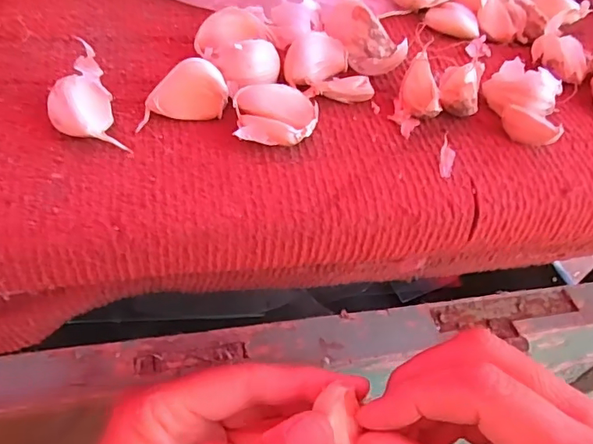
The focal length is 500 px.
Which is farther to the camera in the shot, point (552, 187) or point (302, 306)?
point (302, 306)

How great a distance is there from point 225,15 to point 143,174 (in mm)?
87

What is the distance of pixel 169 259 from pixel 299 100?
0.259 ft

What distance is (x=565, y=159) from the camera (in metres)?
0.217

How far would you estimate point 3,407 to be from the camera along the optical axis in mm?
222

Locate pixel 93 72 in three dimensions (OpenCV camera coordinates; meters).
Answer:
(-0.078, -0.058, 0.192)

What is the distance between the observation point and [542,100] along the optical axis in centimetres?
22.1

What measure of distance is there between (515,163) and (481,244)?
3.6 cm

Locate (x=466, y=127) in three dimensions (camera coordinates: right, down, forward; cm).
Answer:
(7.4, -4.1, 22.2)

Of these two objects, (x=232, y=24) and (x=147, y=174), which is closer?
(x=147, y=174)

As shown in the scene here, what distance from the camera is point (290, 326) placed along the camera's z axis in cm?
27.3

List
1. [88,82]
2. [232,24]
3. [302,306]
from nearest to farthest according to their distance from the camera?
1. [88,82]
2. [232,24]
3. [302,306]

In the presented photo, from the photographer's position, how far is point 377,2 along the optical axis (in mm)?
272

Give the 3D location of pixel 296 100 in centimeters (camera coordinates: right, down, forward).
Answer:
(0.0, -4.7, 19.7)

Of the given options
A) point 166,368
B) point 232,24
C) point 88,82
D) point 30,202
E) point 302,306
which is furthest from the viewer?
point 302,306

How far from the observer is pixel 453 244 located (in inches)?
8.10

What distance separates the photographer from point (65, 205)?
0.167m

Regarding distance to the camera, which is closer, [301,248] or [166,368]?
[301,248]

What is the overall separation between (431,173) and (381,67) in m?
0.060

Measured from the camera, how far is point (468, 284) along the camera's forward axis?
1.985 ft

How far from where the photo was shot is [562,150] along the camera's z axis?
0.220 meters

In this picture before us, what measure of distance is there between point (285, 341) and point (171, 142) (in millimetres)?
127

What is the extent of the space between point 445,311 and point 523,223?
10.2 cm
